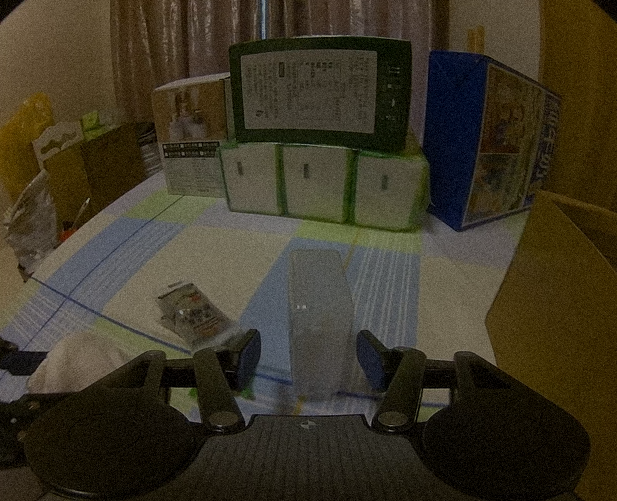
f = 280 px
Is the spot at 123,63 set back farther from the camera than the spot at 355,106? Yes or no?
Yes.
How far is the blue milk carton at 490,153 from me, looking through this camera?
28.6cm.
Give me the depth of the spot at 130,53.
113.5cm.
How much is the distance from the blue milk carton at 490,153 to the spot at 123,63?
194.1cm.
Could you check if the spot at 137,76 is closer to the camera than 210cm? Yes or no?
Yes.
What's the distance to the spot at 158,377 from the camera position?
7.0cm.
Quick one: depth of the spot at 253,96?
28.8cm.
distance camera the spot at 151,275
28.5cm.
